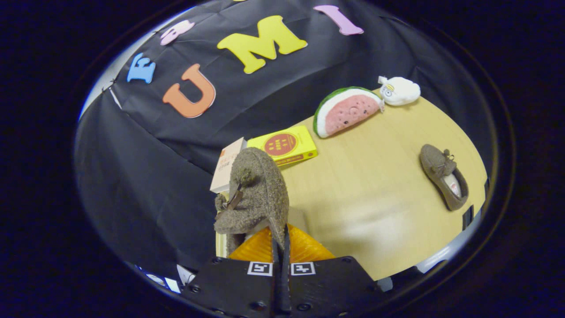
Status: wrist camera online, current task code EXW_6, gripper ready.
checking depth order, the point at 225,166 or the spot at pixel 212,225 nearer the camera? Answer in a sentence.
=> In this photo, of the point at 225,166 and the spot at pixel 212,225, the one closer to the camera is the point at 225,166.
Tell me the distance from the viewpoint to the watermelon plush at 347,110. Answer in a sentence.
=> As far as I can tell, the watermelon plush at 347,110 is 43.7 cm from the camera.
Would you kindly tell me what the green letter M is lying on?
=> The letter M is actually yellow, and it is on black fabric.
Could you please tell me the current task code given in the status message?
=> EXW_6
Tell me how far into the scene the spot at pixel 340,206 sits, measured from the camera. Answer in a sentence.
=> In this image, the depth of the spot at pixel 340,206 is roughly 35.5 cm.
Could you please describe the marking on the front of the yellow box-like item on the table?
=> It has a round red design on its yellow front.
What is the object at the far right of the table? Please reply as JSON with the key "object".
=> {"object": "shoe"}
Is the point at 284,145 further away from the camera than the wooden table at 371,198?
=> yes
